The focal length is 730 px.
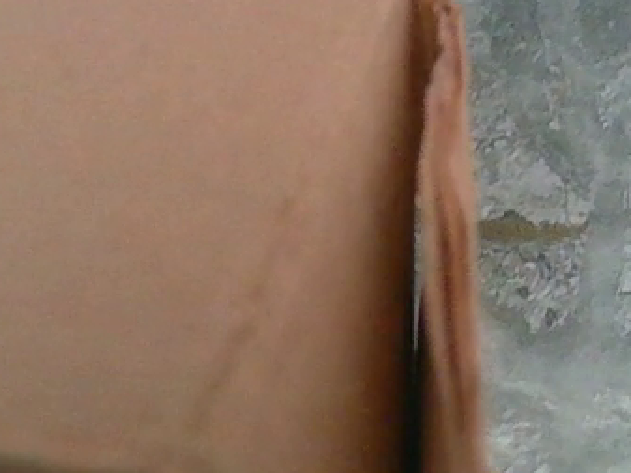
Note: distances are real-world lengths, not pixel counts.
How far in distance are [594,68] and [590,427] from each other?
6.4cm

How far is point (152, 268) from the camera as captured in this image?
9.7 centimetres

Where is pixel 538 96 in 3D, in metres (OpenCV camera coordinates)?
(0.036, -0.023, 0.115)

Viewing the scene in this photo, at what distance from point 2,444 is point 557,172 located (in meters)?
0.090

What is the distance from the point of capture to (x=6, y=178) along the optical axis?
0.350ft

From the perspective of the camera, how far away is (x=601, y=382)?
126 mm

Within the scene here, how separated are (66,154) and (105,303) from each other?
2.4 cm

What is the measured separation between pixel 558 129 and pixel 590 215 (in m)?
0.016

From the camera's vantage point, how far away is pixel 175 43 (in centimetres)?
11.0

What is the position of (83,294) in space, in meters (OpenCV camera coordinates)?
(-0.030, 0.007, 0.098)

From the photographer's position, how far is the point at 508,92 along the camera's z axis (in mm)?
116

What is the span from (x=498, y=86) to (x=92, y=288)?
0.224ft

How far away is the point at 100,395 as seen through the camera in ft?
0.309

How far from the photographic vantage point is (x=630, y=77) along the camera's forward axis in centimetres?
11.2

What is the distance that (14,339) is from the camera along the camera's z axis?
0.098 m

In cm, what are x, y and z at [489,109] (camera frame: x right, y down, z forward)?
(2.8, -2.1, 11.7)

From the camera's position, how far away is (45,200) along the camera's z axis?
10.4 centimetres
